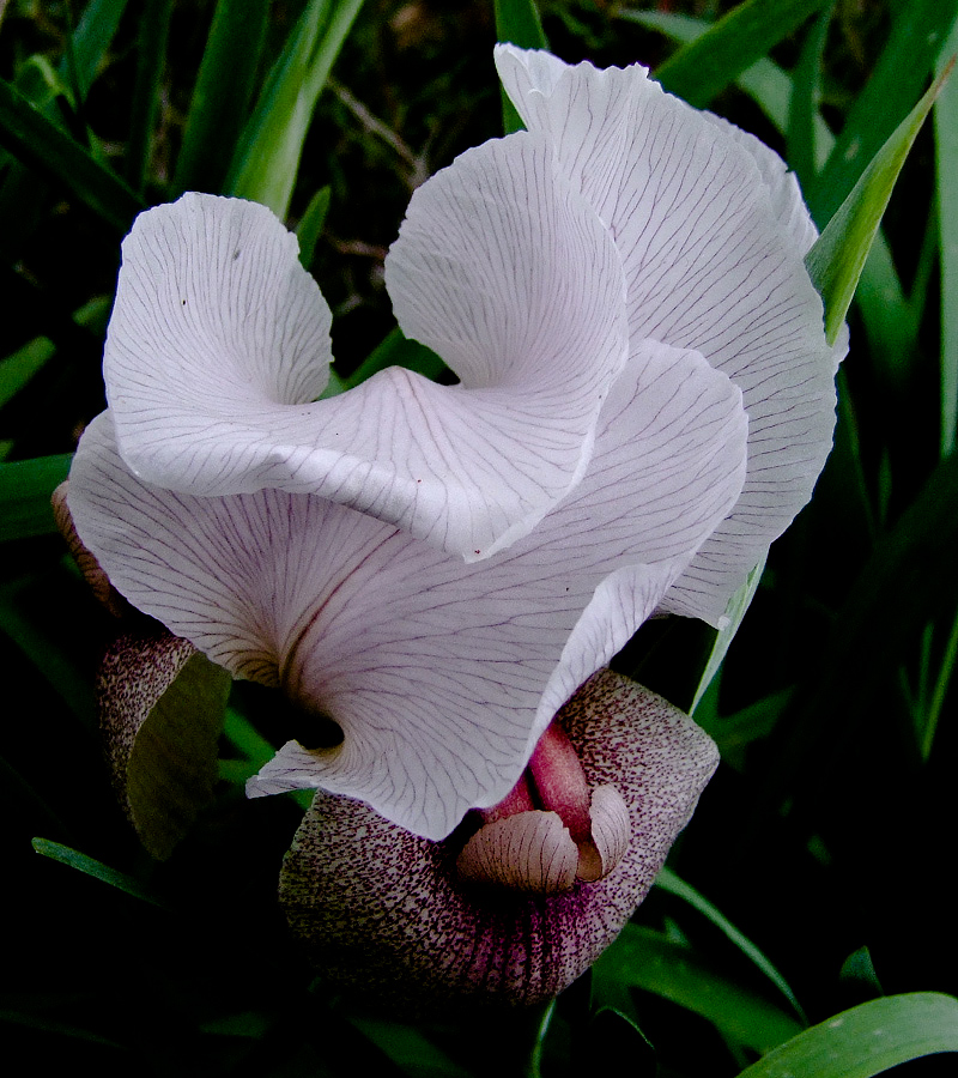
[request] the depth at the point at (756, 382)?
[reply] 18.2 cm.
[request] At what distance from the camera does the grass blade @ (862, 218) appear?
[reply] 18.5 cm.
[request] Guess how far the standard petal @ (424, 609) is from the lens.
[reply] 17.4 cm.
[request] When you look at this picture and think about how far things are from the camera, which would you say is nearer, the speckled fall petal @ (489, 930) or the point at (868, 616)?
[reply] The speckled fall petal @ (489, 930).
